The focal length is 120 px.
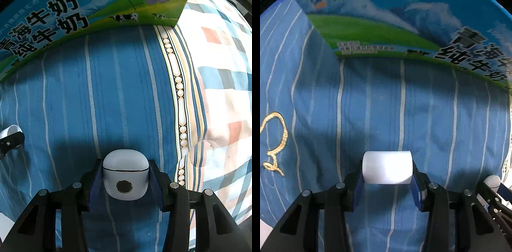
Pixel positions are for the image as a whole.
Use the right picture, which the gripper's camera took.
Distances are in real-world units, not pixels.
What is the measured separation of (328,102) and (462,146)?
0.159 m

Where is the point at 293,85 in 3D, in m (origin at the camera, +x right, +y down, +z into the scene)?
(-0.113, -0.051, 0.107)

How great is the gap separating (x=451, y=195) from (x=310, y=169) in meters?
0.143

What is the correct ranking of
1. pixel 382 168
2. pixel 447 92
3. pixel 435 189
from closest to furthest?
pixel 435 189 → pixel 382 168 → pixel 447 92

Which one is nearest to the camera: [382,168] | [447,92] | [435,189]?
[435,189]

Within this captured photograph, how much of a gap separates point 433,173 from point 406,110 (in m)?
0.078

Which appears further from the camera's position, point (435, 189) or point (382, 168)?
point (382, 168)

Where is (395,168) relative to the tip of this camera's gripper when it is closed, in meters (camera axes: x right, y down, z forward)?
(0.008, -0.005, -0.034)

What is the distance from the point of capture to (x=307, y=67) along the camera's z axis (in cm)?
10.7

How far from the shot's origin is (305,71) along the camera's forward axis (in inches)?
4.21

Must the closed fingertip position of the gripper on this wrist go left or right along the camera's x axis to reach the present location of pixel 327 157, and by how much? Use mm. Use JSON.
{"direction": "left", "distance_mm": 62}

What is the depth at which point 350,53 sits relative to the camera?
99mm

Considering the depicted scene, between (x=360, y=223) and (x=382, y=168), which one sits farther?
(x=360, y=223)

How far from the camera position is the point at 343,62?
0.354ft

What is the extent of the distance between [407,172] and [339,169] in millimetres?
71

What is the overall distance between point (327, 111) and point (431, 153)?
11.7 centimetres

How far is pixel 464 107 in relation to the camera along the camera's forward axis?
119 millimetres

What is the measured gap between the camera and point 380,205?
119mm

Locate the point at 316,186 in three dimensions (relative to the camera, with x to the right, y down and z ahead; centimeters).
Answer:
(-8.4, 7.3, 11.4)

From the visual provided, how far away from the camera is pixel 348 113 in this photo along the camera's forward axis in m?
0.113

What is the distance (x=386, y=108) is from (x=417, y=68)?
5.4 centimetres

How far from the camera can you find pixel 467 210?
0.145 ft

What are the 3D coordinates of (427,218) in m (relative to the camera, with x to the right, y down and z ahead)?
(0.059, 0.131, 0.123)

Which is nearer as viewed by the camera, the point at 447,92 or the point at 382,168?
the point at 382,168

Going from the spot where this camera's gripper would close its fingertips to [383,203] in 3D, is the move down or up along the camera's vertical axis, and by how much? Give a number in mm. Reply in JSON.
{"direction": "down", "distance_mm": 50}

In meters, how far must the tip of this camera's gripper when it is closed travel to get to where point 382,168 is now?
0.035

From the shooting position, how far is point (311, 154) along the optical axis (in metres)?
0.112
